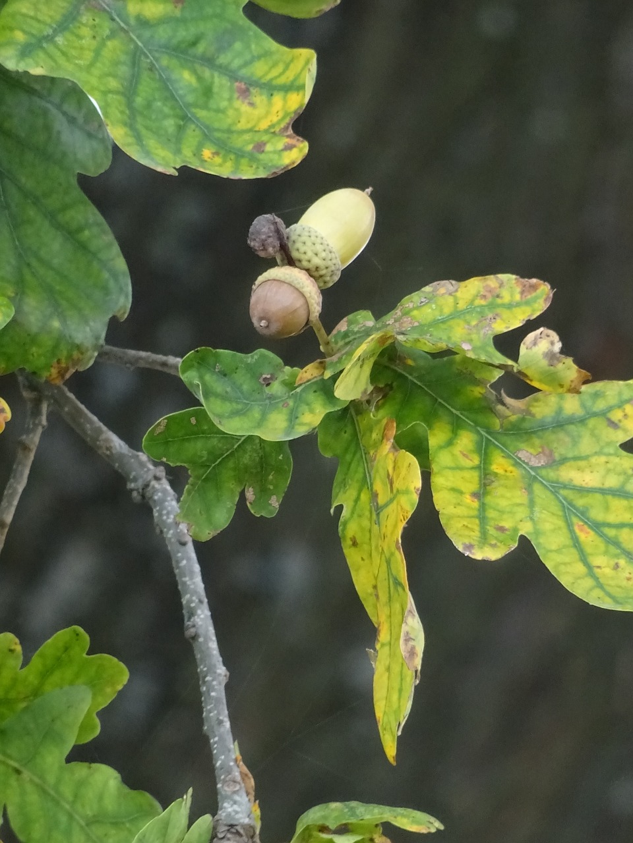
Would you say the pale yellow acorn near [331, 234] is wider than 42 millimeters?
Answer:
nope
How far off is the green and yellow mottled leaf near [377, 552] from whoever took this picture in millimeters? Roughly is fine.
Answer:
278 millimeters
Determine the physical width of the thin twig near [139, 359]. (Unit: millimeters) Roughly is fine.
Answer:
5 millimeters
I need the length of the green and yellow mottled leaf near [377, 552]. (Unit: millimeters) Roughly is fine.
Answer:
81 millimeters
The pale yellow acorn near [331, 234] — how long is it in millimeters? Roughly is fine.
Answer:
25 millimeters
